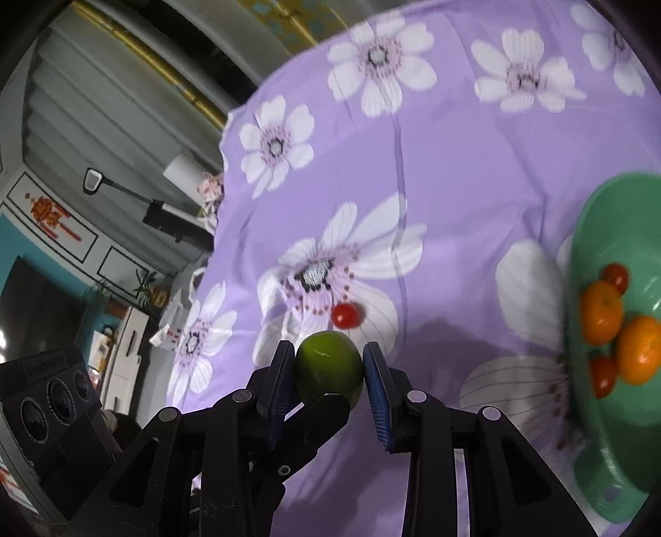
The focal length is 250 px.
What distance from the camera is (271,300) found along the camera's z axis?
0.979 feet

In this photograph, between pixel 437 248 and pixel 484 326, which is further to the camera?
pixel 437 248

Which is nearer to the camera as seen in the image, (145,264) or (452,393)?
(452,393)

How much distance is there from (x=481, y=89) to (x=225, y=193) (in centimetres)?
68.9

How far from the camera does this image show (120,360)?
1.396 metres

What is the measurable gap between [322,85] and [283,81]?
109 mm

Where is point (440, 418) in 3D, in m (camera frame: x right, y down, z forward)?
(0.033, 0.040, 0.063)

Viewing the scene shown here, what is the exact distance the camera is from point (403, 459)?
0.492 ft

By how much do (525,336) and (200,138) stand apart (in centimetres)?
135.2

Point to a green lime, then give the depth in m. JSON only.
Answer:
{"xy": [329, 368], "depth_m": 0.103}

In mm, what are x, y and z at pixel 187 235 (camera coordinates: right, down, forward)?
(-798, -270, 1255)

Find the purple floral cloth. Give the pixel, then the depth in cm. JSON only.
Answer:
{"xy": [455, 173], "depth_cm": 25.1}

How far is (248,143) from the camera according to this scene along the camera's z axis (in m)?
0.554

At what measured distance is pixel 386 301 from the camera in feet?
0.760

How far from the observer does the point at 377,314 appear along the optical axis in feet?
0.770

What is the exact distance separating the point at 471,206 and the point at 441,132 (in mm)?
176

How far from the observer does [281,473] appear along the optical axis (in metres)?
0.068

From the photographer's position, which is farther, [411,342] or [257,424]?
[411,342]

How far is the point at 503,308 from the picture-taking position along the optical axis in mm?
150
